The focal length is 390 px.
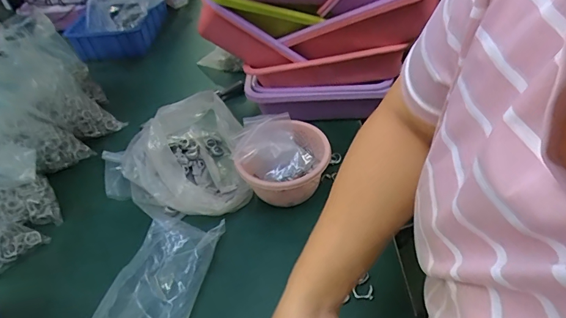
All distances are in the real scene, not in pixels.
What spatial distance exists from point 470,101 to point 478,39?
0.03 metres

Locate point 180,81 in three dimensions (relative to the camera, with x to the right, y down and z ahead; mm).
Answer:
(-303, -230, 1140)

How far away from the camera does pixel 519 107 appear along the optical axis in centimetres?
17.4

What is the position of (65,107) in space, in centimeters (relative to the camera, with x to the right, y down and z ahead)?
(-42.5, -10.0, 75.6)

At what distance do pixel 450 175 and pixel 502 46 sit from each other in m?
0.08

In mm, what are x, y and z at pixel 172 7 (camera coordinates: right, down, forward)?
(-298, -409, 1046)

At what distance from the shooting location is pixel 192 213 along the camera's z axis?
62.2 centimetres

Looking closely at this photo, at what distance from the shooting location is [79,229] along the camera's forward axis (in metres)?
0.67

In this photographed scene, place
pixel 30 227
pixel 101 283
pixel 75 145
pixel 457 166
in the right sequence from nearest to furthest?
1. pixel 457 166
2. pixel 101 283
3. pixel 30 227
4. pixel 75 145

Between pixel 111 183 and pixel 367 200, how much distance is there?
20.98 inches

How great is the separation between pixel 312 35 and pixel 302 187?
0.800 ft

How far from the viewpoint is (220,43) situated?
65.0 cm

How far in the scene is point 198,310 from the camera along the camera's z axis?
20.15 inches

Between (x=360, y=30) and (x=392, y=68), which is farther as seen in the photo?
(x=392, y=68)

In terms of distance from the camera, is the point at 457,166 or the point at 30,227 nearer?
the point at 457,166

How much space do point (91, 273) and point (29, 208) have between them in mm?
169

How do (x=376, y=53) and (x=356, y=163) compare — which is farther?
(x=376, y=53)

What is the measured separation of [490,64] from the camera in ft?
0.68

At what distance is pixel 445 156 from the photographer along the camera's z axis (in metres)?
0.25

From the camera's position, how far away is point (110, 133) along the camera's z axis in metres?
0.82

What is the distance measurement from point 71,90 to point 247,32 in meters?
0.41

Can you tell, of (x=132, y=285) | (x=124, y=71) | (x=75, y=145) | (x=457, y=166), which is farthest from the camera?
(x=124, y=71)

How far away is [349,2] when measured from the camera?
560 millimetres
